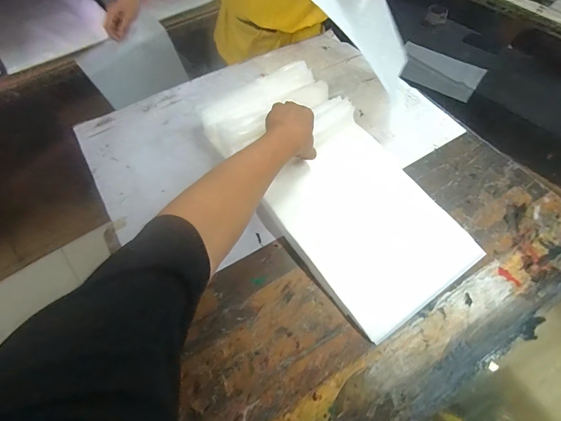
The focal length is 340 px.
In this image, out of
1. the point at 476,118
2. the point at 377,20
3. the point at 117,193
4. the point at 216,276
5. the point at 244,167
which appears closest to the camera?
the point at 244,167

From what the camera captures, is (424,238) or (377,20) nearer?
(424,238)

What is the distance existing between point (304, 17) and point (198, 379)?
823 mm

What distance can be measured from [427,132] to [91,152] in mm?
692

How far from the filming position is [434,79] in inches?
51.14

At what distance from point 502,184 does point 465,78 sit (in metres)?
0.913

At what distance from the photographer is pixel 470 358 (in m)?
0.475

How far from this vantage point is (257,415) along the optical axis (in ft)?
1.457

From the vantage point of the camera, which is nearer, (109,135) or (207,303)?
(207,303)

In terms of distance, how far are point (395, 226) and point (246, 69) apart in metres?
0.494

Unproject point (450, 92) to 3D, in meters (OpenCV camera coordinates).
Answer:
(0.647, -0.446, 1.278)

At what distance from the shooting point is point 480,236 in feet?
1.906

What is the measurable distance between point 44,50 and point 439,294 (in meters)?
1.583

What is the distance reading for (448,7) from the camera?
4.957 feet

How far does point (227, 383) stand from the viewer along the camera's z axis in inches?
18.28

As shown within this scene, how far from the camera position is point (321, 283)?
1.759ft

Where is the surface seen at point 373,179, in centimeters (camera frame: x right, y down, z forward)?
(17.9, -5.9, 64.4)

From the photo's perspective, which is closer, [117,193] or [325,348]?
[325,348]

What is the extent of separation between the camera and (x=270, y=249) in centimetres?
57.4

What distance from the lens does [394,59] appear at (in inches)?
29.94

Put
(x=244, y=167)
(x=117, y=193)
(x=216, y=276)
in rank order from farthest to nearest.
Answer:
(x=117, y=193) > (x=216, y=276) > (x=244, y=167)

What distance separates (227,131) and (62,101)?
97.3cm

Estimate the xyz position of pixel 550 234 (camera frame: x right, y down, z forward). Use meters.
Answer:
(0.465, 0.042, 0.580)
